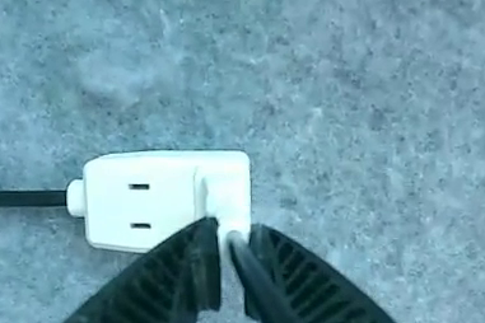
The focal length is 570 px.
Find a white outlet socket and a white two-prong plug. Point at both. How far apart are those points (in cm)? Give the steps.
White outlet socket: pixel (141, 199), depth ~ 17.1 cm
White two-prong plug: pixel (224, 181), depth ~ 16.8 cm
Difference in the image plane ~ 2.5 cm
Depth difference = 17.1 - 16.8 = 0.3 cm
Total distance = sqrt(difference in the image plane**2 + depth difference**2) = sqrt(2.5**2 + 0.3**2) = 2.5 cm
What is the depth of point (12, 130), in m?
0.190
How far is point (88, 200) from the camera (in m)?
0.172
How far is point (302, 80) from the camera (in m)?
0.184
